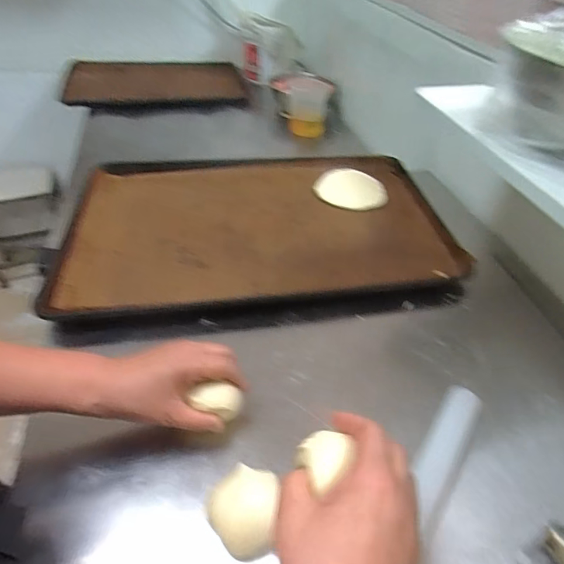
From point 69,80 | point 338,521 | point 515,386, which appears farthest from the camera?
point 69,80

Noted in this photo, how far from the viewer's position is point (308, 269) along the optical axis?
0.648m

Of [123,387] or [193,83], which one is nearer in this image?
[123,387]

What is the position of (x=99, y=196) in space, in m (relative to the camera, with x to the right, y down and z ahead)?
(-0.319, -0.153, 0.786)

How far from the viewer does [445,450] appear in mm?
413

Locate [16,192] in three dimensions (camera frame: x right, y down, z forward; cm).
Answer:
(-102.5, -35.4, 177.7)

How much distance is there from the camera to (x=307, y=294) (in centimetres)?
55.9

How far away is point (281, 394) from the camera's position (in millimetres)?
470

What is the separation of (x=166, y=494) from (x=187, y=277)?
30.8cm

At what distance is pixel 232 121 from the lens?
1372mm

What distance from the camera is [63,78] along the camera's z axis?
1.629 metres

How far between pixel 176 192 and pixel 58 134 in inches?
48.25

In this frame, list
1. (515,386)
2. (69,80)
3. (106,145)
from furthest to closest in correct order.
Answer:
(69,80)
(106,145)
(515,386)

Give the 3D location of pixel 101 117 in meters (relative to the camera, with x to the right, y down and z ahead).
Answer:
(-0.571, -0.533, 1.420)

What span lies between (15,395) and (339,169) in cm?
65.8

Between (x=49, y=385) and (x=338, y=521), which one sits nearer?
(x=338, y=521)

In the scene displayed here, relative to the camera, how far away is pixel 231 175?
32.57 inches

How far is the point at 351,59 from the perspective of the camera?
4.090 feet

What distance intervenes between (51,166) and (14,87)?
29.2 centimetres

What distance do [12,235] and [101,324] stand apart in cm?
169.4

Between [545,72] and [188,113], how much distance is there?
125.5 centimetres

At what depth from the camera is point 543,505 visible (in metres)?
0.363

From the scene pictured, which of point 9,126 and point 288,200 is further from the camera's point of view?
point 9,126
